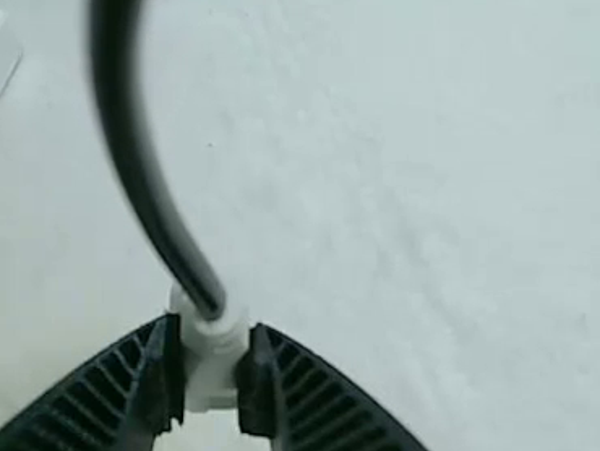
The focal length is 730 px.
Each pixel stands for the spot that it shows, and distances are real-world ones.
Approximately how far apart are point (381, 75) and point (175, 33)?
8.5 cm

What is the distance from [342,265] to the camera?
0.233 meters

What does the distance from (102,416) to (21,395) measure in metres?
0.124

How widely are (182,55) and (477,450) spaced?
181mm

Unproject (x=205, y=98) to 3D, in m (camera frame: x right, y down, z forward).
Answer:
(-0.036, -0.048, 0.275)

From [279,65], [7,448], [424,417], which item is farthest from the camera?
[279,65]

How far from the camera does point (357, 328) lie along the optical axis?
221 millimetres

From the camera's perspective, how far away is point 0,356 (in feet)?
0.726

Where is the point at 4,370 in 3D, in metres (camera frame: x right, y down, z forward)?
(-0.091, 0.045, 0.219)

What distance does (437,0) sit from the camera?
0.971ft

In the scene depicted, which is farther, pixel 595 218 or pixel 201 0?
pixel 201 0

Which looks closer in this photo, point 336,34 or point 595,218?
point 595,218

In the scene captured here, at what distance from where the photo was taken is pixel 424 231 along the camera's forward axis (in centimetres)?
23.9

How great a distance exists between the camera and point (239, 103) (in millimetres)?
272

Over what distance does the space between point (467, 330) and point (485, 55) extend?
112 mm

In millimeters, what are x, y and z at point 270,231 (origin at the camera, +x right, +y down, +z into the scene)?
(-10, 2, 241)

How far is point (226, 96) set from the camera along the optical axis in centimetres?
27.4

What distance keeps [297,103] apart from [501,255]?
9.2 cm

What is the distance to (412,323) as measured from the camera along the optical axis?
0.221 metres

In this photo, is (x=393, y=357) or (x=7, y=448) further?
(x=393, y=357)

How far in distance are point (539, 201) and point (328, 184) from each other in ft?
0.222

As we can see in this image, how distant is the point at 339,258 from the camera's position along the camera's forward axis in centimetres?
23.4

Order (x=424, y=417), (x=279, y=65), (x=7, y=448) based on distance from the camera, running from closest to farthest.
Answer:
(x=7, y=448) < (x=424, y=417) < (x=279, y=65)
